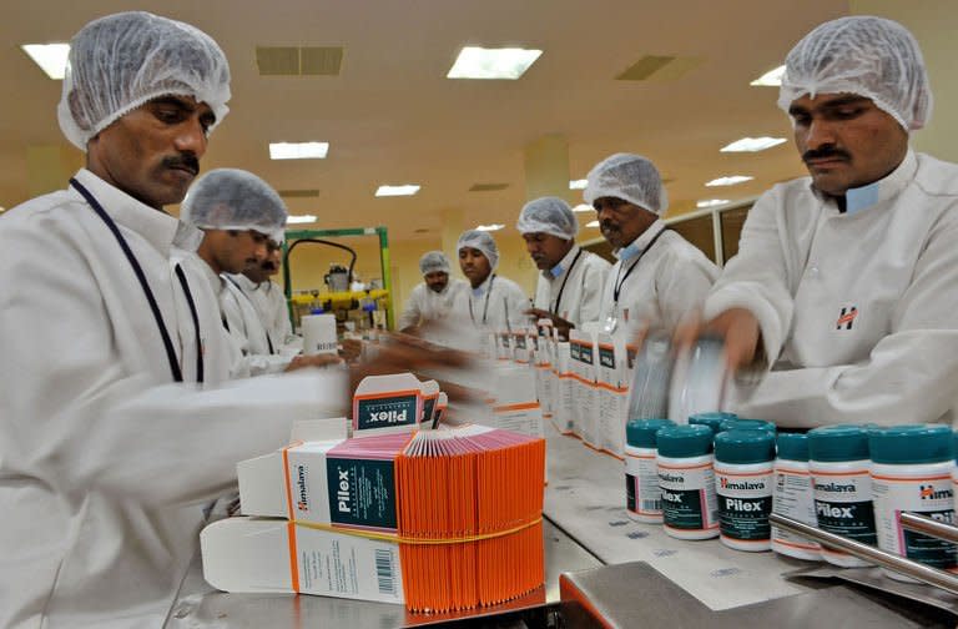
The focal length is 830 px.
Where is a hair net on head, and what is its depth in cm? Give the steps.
Pixel: (137, 71)
Opposite edges: (64, 87), (222, 51)
Apparent size = sqrt((222 - 64)**2 + (87 - 51)**2) = 162 px
True size ~ 25.1 cm
Distance from the camera = focal length * true size / apparent size = 830 * 25.1 / 162 = 128.6 cm
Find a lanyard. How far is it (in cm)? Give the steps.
Pixel: (150, 291)
Opposite edges: (72, 179), (202, 381)
Apparent size = sqrt((202 - 72)**2 + (381 - 179)**2) = 240 px
True size ~ 34.6 cm
Distance from the camera = focal length * true size / apparent size = 830 * 34.6 / 240 = 119.7 cm
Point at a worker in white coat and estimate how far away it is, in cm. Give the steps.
Pixel: (644, 250)
Opposite edges: (615, 155), (669, 331)
Apparent size = sqrt((669 - 615)**2 + (331 - 155)**2) = 184 px
True size ~ 54.6 cm
Distance from the camera = focal length * true size / apparent size = 830 * 54.6 / 184 = 246.3 cm
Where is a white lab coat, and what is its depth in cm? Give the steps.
Pixel: (659, 282)
Opposite edges: (600, 321), (701, 252)
Apparent size = sqrt((701 - 600)**2 + (321 - 252)**2) = 122 px
True size ~ 33.1 cm
Distance from the camera = focal length * true size / apparent size = 830 * 33.1 / 122 = 225.2 cm
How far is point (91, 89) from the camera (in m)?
1.251
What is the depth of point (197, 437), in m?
0.977
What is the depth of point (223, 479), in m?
0.988
